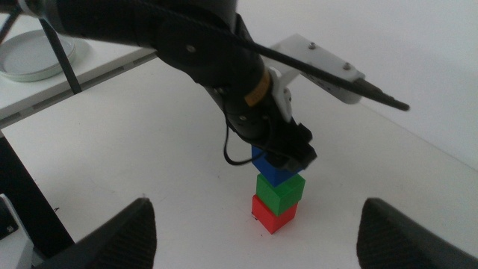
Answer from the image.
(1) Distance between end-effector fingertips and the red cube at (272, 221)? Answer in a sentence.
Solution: The gap from the gripper tips to the red cube at (272, 221) is around 40.2 cm.
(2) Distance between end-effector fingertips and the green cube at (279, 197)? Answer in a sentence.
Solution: The gap from the gripper tips to the green cube at (279, 197) is around 34.5 cm.
